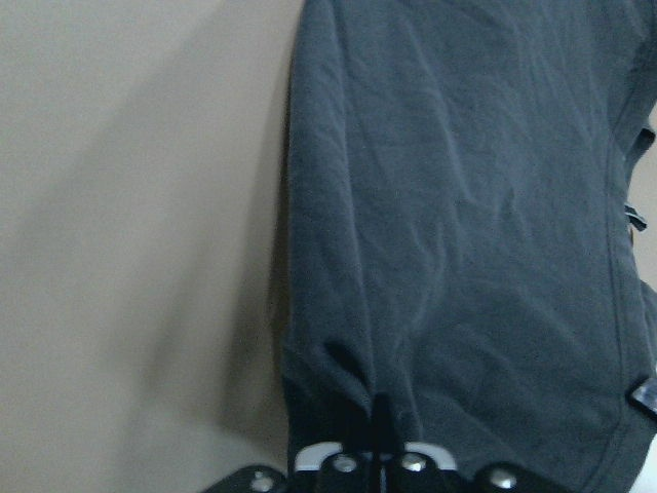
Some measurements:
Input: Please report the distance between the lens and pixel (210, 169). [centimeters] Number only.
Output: 15.7
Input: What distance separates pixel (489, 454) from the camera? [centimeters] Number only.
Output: 19.5
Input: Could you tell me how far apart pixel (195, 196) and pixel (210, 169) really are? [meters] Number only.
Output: 0.011
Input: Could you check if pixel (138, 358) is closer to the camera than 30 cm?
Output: yep
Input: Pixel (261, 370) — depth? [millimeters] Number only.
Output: 160
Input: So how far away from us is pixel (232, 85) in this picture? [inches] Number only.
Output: 6.6
